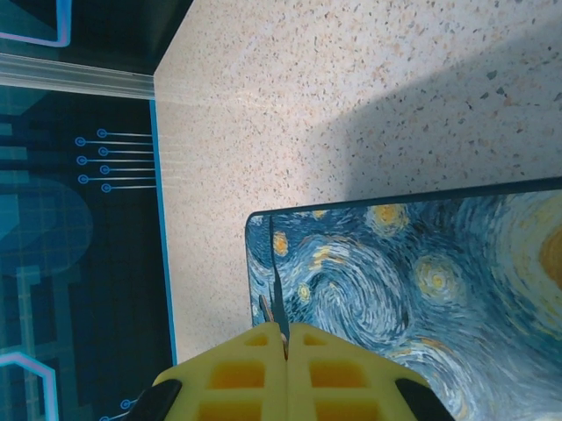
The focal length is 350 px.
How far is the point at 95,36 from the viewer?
0.558 meters

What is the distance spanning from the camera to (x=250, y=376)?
0.234 feet

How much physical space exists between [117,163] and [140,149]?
0.057 m

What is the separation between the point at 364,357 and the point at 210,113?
40.9 cm

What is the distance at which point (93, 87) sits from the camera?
661 millimetres

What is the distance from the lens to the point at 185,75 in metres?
0.505

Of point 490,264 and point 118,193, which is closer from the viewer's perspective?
point 490,264

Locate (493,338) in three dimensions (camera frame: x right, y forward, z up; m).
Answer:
(0.054, 0.087, -0.032)

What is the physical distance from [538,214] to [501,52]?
109mm

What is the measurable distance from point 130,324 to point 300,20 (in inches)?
25.44

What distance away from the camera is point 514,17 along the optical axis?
14.5cm

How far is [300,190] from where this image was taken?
281 millimetres

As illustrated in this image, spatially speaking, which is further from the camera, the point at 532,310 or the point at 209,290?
the point at 209,290

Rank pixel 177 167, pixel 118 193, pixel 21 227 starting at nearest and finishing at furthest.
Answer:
pixel 177 167 → pixel 21 227 → pixel 118 193

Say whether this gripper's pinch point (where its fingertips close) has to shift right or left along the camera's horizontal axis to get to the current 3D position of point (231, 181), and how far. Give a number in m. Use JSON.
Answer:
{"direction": "left", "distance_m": 0.059}

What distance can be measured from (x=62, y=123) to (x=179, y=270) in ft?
1.196

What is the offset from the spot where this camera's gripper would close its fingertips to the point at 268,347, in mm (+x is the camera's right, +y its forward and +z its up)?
(-4, -17, 5)

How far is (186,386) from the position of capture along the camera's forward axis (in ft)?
0.202

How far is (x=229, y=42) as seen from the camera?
0.376 metres

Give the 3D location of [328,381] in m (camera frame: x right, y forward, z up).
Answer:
(0.010, 0.072, -0.035)

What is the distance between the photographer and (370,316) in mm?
124

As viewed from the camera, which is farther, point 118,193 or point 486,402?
point 118,193

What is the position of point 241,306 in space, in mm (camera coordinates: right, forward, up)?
(-46, 390, -105)

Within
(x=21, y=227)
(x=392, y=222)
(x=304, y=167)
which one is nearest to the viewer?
(x=392, y=222)

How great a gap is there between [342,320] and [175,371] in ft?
0.275

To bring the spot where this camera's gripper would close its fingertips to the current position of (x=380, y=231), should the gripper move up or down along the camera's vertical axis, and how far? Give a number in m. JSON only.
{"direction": "up", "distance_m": 0.029}

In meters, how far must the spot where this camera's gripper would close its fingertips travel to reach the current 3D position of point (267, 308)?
0.096
